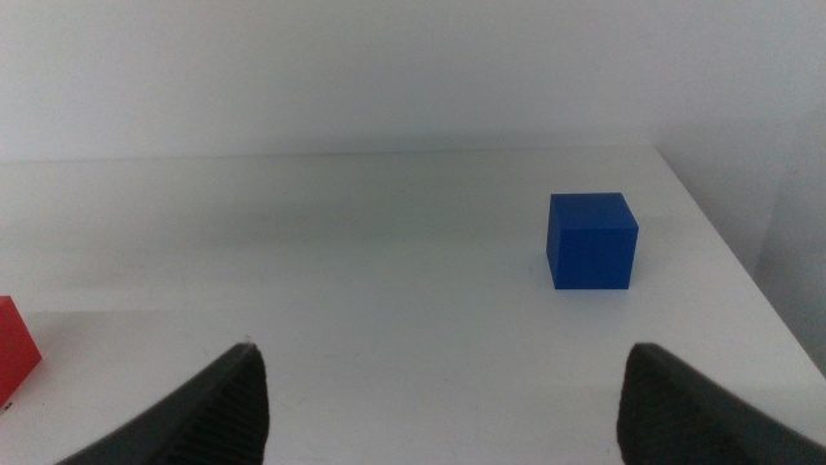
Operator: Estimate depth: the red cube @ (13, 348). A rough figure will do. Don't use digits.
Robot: three hundred forty-seven millimetres
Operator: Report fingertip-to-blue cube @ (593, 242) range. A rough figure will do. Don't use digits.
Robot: two hundred ninety-seven millimetres
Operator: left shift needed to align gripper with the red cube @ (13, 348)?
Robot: yes
